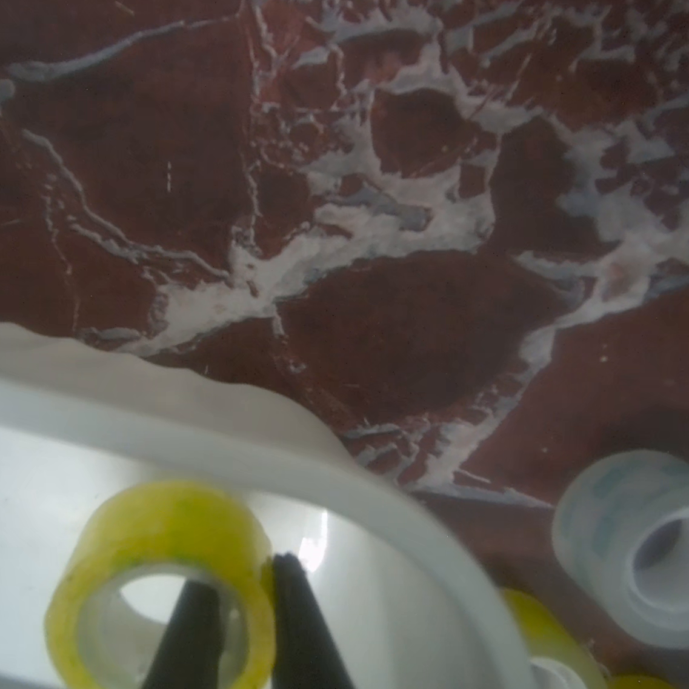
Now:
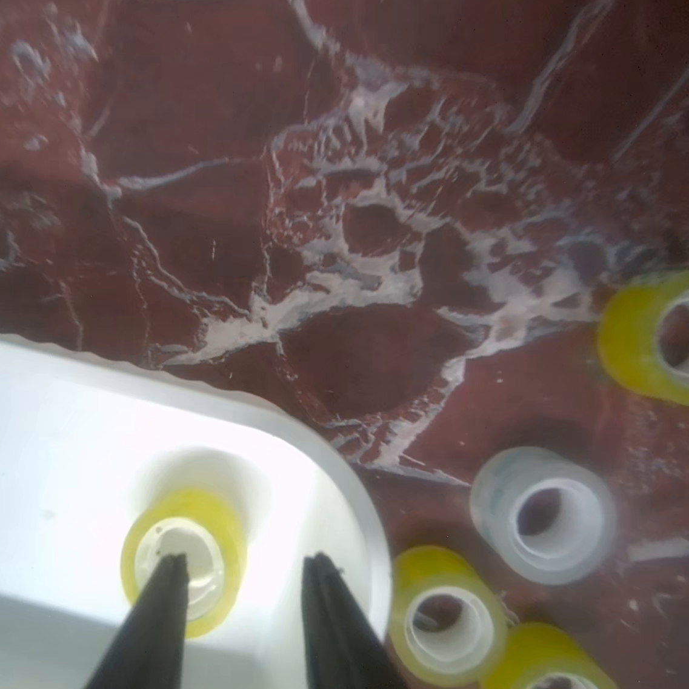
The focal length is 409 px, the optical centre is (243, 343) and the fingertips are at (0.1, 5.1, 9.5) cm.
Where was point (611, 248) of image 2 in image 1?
out of view
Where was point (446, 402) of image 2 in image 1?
[524, 394]
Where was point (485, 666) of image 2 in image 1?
out of view
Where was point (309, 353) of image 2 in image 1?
[323, 332]
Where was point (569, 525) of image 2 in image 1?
out of view
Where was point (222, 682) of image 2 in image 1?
out of view
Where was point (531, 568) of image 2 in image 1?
[650, 626]
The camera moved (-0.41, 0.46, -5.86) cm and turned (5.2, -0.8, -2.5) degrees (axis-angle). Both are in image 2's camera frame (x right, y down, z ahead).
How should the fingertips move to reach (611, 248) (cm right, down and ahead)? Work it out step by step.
Match in image 1: out of view, so can't triangulate
Depth by eye ≈ 16.6 cm
Right of the camera ≈ 15.0 cm
Down from the camera ≈ -3.6 cm
From the fingertips = (right, down, depth) - fingertips = (15.0, -3.6, 16.6) - (0.1, 5.1, 9.5) = (14.9, -8.7, 7.1) cm
Between the fingers? no
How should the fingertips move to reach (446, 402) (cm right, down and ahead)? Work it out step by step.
Match in image 1: (524, 394)
Lens distortion: small
Corrected for the turn = (524, 394) rotated by (-5.2, 0.8, 2.5) degrees = (534, 446)
Disparity in x = 534 - 446 = 88 px
Pixels from centre = 534 - 243 = 291 px
Depth = (focal length × move right - pixels from centre × move ahead) / disparity = (409 × (-0.41) - 291 × (-5.86)) / 88 = (-167.69 - (-1705.26)) / 88 = 1537.57 / 88 = 17.5 cm
Right of the camera = (x - centre x) × depth / focal length = (446 - 243) × 17.5 / 409 = 8.7 cm
Down from the camera = (y - centre y) × depth / focal length = (402 - 343) × 17.5 / 409 = 2.5 cm
From the fingertips = (right, down, depth) - fingertips = (8.7, 2.5, 17.5) - (0.1, 5.1, 9.5) = (8.6, -2.6, 8.0) cm
Between the fingers? no
